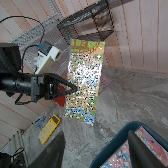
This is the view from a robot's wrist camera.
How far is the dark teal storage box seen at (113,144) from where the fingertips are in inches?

11.3

